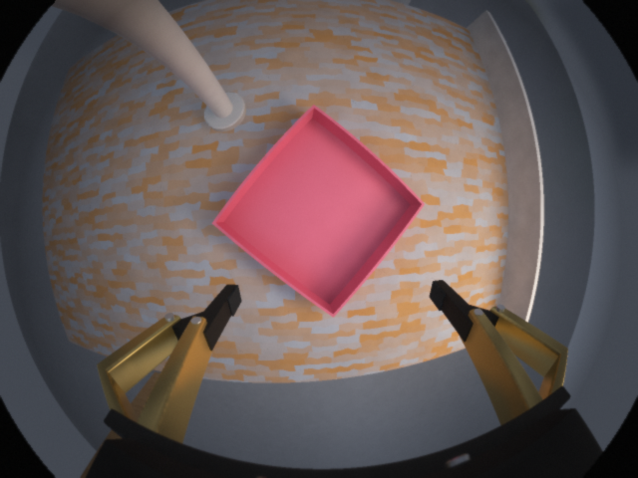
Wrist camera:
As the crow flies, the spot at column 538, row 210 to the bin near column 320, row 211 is 22.9 inches.
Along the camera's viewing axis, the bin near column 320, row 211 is 17.0 inches out.
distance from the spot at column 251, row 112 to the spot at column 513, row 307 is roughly 34.1 inches
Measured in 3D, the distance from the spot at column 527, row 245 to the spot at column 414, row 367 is 46.4 inches.
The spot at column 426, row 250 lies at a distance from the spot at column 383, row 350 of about 10.5 inches.
